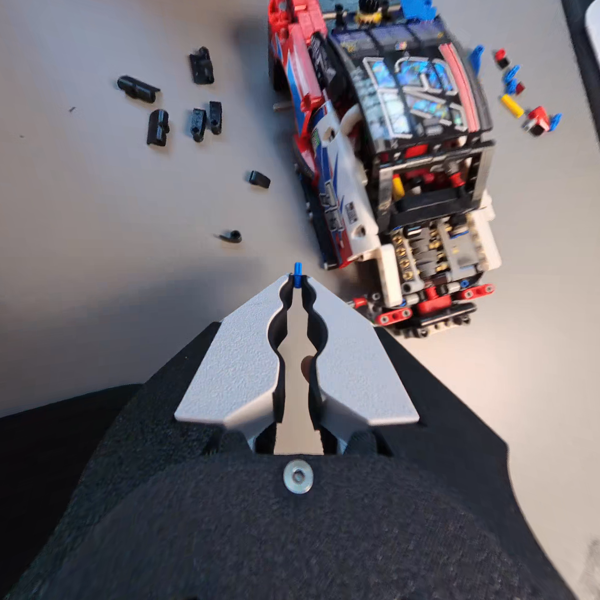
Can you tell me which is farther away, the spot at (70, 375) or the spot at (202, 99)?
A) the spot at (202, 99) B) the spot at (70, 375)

A

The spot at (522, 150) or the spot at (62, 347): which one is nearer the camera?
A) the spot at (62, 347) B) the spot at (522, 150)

A

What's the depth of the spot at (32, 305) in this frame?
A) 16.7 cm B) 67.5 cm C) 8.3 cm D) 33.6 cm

A

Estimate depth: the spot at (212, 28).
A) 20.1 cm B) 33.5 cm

A

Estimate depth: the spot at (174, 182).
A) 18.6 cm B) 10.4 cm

A

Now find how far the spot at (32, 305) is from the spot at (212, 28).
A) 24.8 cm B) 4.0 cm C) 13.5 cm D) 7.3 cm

A

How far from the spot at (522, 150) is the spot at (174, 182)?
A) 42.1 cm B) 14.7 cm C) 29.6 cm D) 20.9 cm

C

